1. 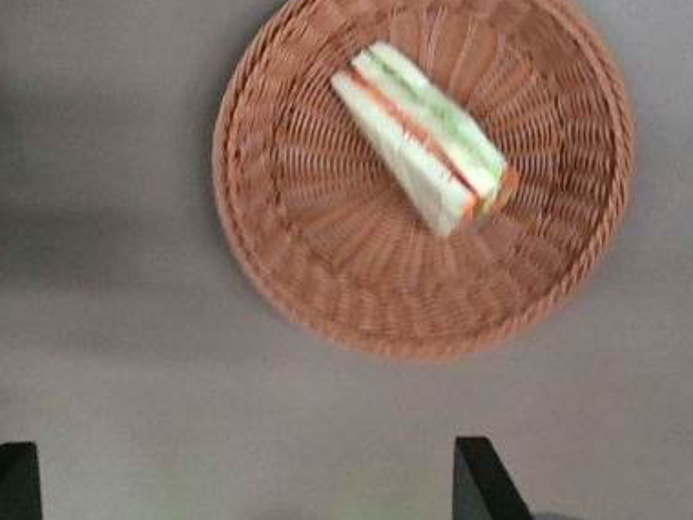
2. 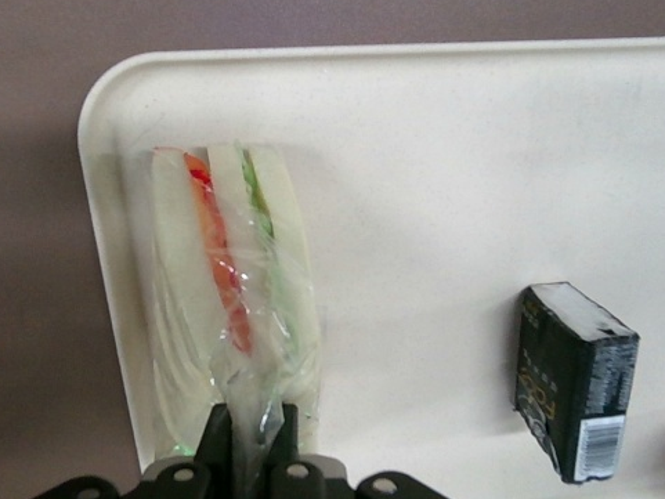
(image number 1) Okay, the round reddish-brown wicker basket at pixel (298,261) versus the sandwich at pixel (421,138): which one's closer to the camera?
the sandwich
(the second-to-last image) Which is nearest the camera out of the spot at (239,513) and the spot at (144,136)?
the spot at (144,136)
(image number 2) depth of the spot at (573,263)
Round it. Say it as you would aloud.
twenty-six centimetres
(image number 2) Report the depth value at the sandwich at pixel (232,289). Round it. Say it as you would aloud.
seventeen centimetres
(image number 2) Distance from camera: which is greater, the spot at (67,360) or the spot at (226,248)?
the spot at (67,360)
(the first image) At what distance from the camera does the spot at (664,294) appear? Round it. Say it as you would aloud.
sixty centimetres
